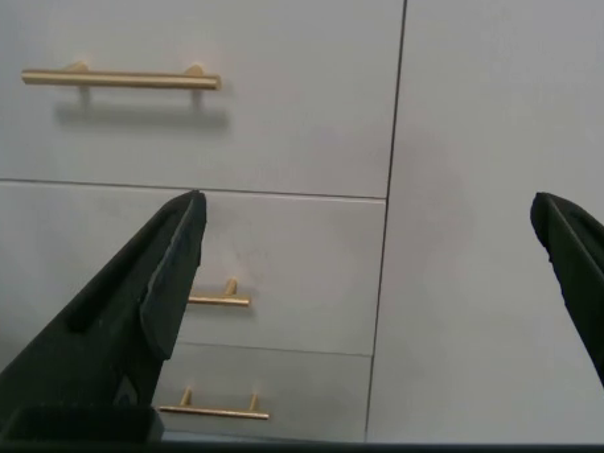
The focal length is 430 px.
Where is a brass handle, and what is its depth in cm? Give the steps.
Position in the image: (73, 75)
Endpoints: (21, 73), (219, 78)
Size in pixels = √((219 - 21)² + (78 - 73)²) = 198 px
Real size ≈ 13.7 cm
Depth = focal length · real size / size in pixels = 430 · 13.7 / 198 = 29.8 cm
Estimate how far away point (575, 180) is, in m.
0.343
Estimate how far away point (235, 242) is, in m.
0.404
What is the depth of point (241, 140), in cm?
33.9
